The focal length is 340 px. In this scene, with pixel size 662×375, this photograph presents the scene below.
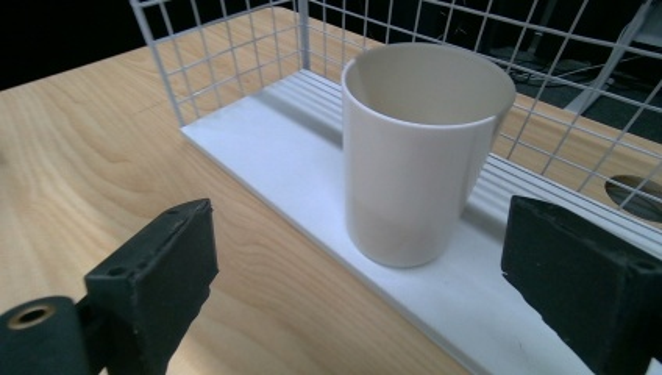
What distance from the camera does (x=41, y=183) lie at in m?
0.275

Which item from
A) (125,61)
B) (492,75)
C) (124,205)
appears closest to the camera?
(492,75)

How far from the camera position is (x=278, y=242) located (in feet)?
0.758

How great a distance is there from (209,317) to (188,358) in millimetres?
23

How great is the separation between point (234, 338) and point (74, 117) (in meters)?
0.299

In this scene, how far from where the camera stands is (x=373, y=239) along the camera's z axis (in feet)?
0.604

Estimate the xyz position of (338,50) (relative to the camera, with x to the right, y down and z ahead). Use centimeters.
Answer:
(1.0, -17.6, 43.9)

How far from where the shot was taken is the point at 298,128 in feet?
0.968

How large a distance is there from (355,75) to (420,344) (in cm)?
14.5

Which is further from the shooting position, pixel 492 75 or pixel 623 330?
pixel 492 75

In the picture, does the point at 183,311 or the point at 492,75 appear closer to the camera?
the point at 183,311

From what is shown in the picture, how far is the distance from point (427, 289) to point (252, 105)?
0.753 feet

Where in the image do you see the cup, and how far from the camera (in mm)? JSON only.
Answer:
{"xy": [419, 147], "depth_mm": 129}

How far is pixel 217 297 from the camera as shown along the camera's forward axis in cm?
20.3

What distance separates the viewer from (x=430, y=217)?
160 millimetres

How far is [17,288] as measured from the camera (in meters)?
0.209

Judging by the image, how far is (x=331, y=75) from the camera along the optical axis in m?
0.392

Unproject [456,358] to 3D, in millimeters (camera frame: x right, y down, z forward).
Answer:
(66, 89, 176)
